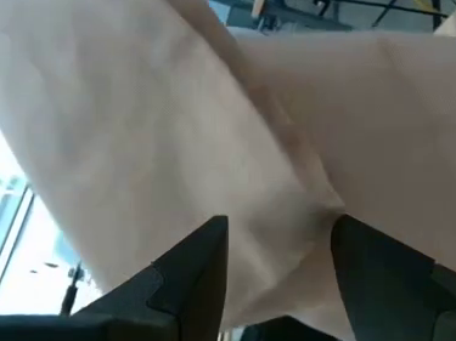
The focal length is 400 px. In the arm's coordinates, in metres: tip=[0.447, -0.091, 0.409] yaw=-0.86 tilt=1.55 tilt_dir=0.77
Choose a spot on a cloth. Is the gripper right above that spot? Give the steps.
Cloth: pixel (277, 225)
Where the gripper would land: (287, 229)
Gap right in the picture ≈ 0.000 m
Gap up in the picture ≈ 0.000 m
Picture right, in the arm's axes = (cos(yaw), sin(yaw)) = (cos(-0.86), sin(-0.86)) = (0.652, -0.758)
Picture up, in the arm's axes = (-sin(yaw), cos(yaw)) = (0.758, 0.652)
Move = gap right × picture right + gap up × picture up = 0.000 × (0.652, -0.758) + 0.000 × (0.758, 0.652) = (0.000, 0.000) m
Goal = tip + move = (0.447, -0.091) + (0.000, 0.000) = (0.447, -0.091) m
Length of the move = √(0.000² + 0.000²) = 0.000 m
Lined up (within 0.02 m)? 0.000 < 0.02, so yes
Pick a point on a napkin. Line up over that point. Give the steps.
Napkin: pixel (102, 121)
Where the gripper would land: (287, 229)
Gap right in the picture ≈ 0.006 m, ignoring height (the point only appears left of the landing spot because of the viewpoint)
Gap up in the picture ≈ 0.022 m
Picture right, in the arm's axes = (cos(yaw), sin(yaw)) = (cos(-0.86), sin(-0.86)) = (0.652, -0.758)
Picture up, in the arm's axes = (-sin(yaw), cos(yaw)) = (0.758, 0.652)
Move = gap right × picture right + gap up × picture up = 0.006 × (0.652, -0.758) + 0.022 × (0.758, 0.652) = (0.021, 0.010) m
Goal = tip + move = (0.447, -0.091) + (0.021, 0.010) = (0.468, -0.081) m
Length of the move = √(0.021² + 0.010²) = 0.023 m
Lined up before the move (within 0.02 m)? 0.023 ≥ 0.02, so no
